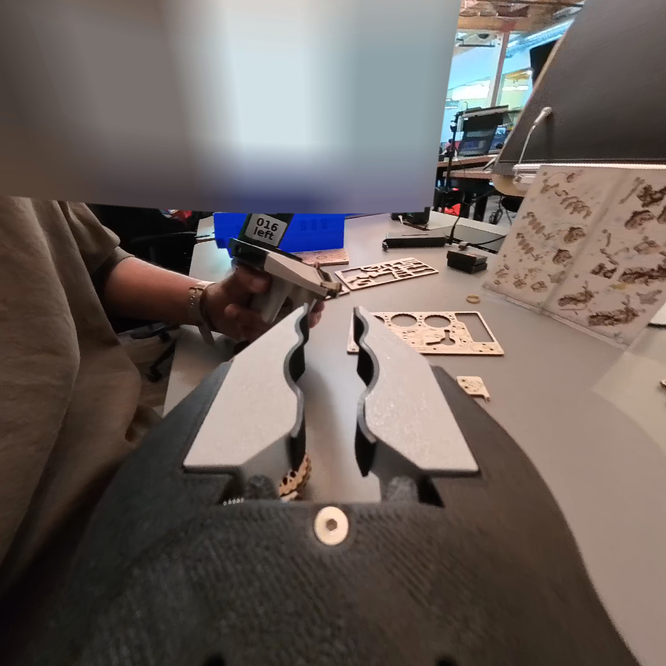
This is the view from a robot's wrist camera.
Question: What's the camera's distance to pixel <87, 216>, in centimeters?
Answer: 30.3 cm

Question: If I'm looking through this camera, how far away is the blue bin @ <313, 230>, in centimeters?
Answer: 61.1 cm

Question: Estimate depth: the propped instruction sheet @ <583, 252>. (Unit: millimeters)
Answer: 317 mm

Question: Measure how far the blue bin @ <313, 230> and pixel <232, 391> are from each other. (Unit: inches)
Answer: 22.8 in

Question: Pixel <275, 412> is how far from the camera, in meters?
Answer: 0.076 m

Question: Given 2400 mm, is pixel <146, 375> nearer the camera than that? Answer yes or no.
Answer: yes

